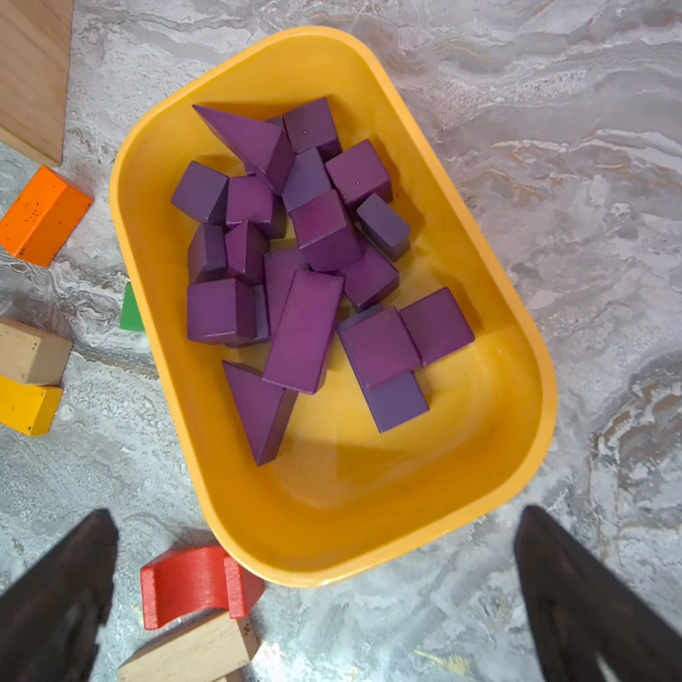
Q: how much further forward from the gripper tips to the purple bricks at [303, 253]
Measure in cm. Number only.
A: 15.9
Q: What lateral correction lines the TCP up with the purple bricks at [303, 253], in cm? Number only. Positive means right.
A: -0.5
